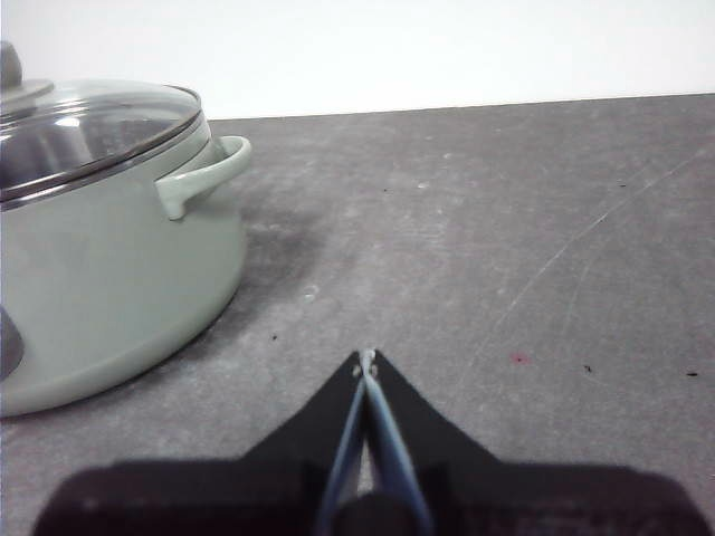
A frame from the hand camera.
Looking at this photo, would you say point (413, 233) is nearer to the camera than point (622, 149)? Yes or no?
yes

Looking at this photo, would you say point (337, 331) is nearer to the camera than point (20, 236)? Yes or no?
no

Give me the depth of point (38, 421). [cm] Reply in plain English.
By my estimate, point (38, 421) is 30.0 cm from the camera.

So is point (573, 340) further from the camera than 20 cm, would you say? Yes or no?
yes

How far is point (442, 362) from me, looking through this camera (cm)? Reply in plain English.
The depth of point (442, 362) is 30.2 cm.

